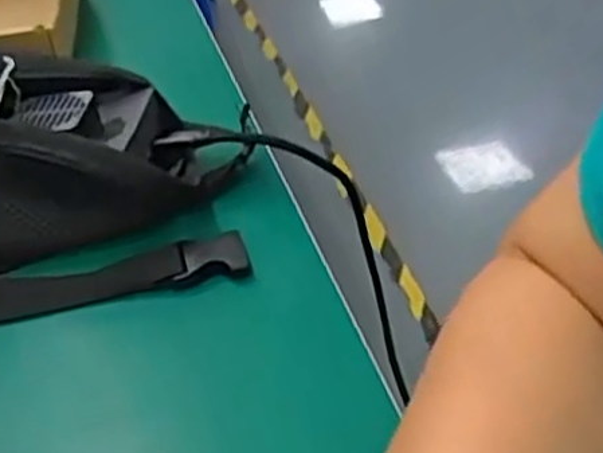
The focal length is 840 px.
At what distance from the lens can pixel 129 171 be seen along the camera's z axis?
0.414m

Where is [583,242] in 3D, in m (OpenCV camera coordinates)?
(0.097, 0.006, 0.303)

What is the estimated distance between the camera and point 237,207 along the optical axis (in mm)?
473

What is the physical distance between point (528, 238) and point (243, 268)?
0.154m

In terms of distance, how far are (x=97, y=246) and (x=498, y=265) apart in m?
0.220

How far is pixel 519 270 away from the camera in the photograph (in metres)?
0.306

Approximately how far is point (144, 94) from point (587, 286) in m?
0.269

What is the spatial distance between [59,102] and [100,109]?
0.023m

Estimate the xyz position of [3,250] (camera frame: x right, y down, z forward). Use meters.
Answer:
(-0.153, 0.012, 0.420)

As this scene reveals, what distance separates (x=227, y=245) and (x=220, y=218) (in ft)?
0.117

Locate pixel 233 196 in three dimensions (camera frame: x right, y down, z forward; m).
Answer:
(-0.040, -0.016, 0.477)

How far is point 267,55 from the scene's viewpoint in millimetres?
2132

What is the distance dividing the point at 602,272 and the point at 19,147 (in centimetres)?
27.2

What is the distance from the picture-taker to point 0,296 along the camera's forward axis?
16.06 inches

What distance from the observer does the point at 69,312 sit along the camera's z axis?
1.329 feet

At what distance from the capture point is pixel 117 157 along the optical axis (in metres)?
0.412

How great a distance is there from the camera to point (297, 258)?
45.7 cm

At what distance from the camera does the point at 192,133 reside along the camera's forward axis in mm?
455
